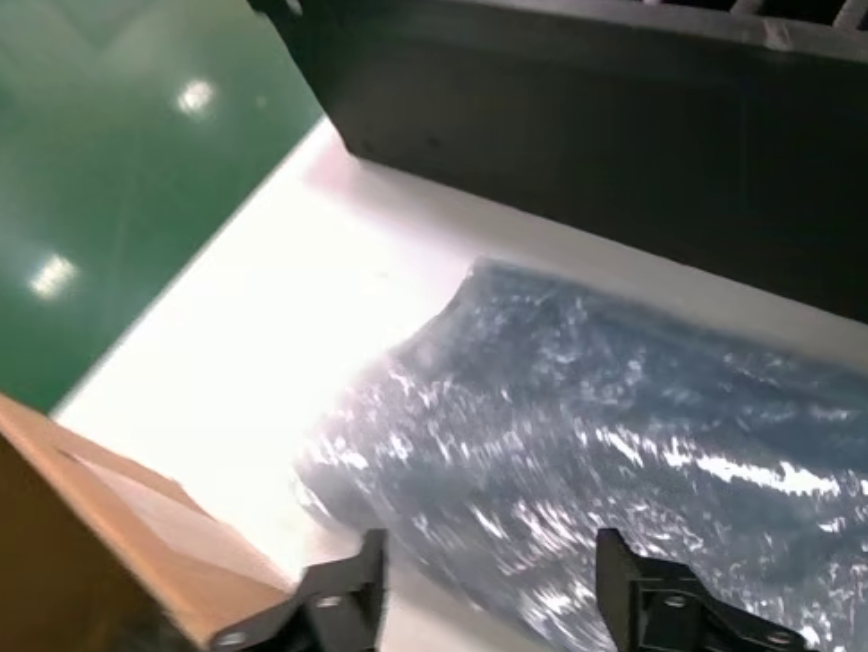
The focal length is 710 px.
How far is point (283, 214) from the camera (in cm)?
47.7
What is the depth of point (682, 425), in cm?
31.6
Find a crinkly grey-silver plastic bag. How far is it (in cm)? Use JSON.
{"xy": [552, 412], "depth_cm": 33.7}
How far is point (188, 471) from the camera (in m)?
0.38
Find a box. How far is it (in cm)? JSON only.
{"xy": [67, 577], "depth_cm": 29.4}
